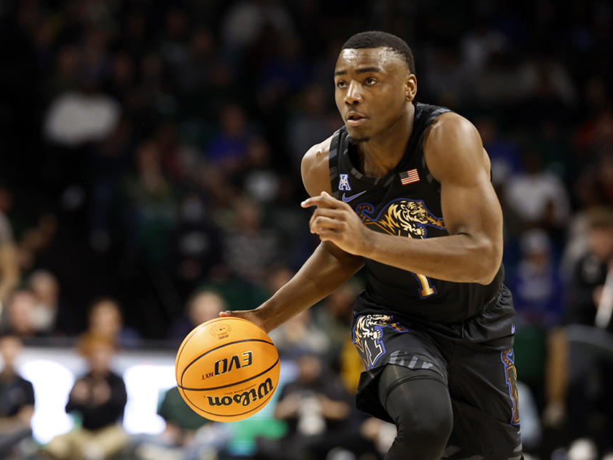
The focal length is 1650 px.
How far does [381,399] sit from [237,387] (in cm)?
85

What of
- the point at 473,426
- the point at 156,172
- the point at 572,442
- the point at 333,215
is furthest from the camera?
the point at 156,172

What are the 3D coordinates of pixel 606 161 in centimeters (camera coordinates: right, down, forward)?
(357, -82, 1965)

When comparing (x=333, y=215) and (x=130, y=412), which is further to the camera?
(x=130, y=412)

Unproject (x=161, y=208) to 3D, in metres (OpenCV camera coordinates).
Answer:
(-1.69, -0.26, 19.22)

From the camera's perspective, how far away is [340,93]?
266 inches

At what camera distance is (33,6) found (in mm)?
22305

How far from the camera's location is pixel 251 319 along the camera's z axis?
24.8 feet

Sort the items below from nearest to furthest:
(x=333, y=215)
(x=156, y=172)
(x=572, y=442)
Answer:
(x=333, y=215)
(x=572, y=442)
(x=156, y=172)

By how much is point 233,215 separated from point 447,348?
12542 millimetres

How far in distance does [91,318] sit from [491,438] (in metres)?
9.64

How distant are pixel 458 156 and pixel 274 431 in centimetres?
877

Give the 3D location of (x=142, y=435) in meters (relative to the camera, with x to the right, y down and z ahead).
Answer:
(-1.45, 1.83, 14.63)

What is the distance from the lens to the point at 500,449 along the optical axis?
701cm

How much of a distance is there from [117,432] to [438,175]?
863 centimetres

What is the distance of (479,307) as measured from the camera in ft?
23.6

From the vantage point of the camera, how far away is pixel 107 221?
19.4 meters

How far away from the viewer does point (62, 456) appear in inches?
563

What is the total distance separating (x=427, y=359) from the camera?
655 cm

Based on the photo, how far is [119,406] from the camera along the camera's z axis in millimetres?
14685

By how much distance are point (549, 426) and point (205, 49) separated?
30.4ft

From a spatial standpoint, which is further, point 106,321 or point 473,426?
point 106,321
